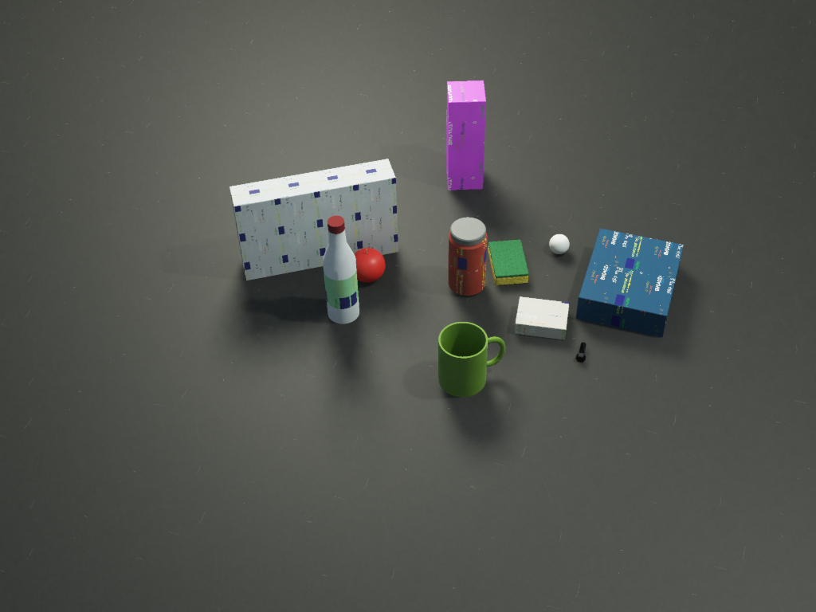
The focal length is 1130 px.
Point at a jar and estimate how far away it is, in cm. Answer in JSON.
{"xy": [467, 256], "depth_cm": 209.9}
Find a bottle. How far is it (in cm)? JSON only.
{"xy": [340, 275], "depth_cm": 204.5}
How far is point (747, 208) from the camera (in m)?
2.343
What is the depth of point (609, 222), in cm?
232.0
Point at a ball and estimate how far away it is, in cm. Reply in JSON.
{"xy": [559, 244], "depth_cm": 222.9}
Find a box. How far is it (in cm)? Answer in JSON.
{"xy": [303, 210], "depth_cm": 213.3}
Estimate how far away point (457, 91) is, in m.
2.266
